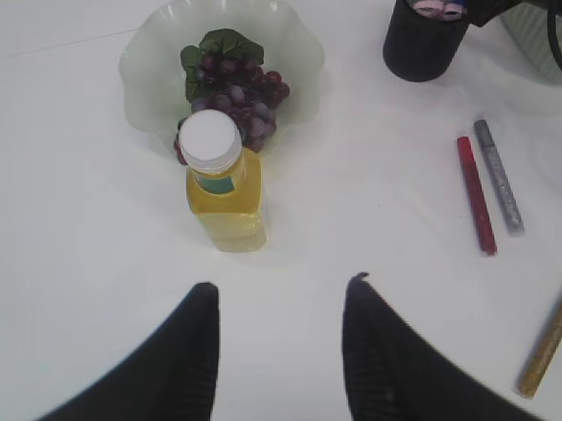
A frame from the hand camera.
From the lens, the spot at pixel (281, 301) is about 47.9 centimeters away.
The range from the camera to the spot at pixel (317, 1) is 59.3 centimeters.
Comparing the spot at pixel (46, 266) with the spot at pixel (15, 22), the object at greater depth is the spot at pixel (15, 22).
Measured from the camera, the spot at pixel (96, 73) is 57.2 centimeters away.
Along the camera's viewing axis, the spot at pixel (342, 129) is 53.7 centimeters out.
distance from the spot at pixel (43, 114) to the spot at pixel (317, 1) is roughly 35.6 centimeters
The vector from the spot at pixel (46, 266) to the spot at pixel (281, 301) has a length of 24.4 centimeters.
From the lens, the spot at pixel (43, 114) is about 55.7 centimeters away.
